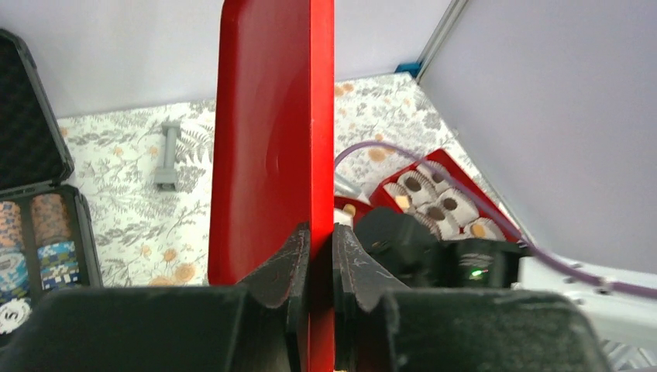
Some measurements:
**How far away does the surface at (610,127) sit from the point where this was shot (cm)?**
62.5 centimetres.

**What's the depth to the surface at (577,79) (cm)?**
64.7 centimetres.

**How far is the surface at (567,196) from where the picture was taken (cm)?**
72.3 centimetres.

**Range to the surface at (526,196) (cm)?**
80.3 centimetres.

**How much distance lies between the surface at (349,31) and the surface at (526,196), point to point (cm)?**
57.4 centimetres.

**Checking: how far is the surface at (349,31) from my camera right now (cm)?**
73.9 centimetres.

**Report the depth value at the surface at (455,144). Measure in cm.**
83.9 centimetres.

**Give the depth of the surface at (531,101) relative to the camera. Measure in cm.**
73.3 centimetres.

